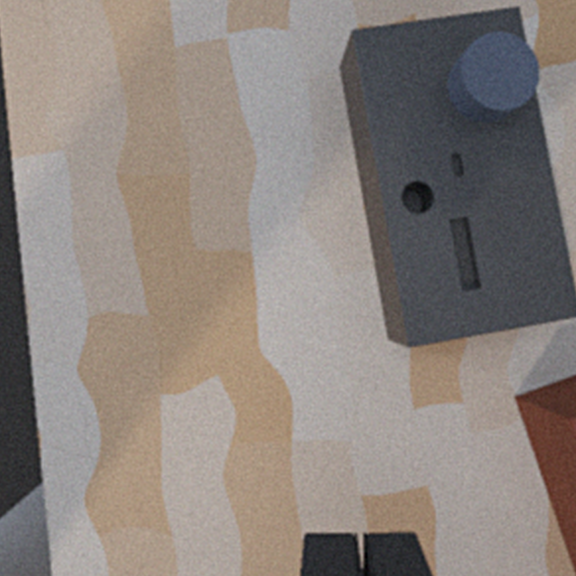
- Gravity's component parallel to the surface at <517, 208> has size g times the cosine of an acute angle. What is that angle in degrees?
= 90
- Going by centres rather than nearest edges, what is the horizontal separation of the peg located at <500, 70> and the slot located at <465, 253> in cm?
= 7
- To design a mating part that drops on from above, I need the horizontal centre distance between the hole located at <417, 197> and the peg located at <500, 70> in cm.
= 6
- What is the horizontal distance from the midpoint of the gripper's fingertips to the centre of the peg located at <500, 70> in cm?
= 16
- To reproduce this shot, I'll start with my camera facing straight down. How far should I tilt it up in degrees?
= 2
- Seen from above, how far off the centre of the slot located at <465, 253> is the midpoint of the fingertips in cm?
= 9
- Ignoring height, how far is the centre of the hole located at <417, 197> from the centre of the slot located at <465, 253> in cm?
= 3
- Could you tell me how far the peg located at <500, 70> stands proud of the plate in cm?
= 2
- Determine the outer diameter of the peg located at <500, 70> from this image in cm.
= 3
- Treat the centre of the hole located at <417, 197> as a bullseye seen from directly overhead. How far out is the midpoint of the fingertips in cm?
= 10
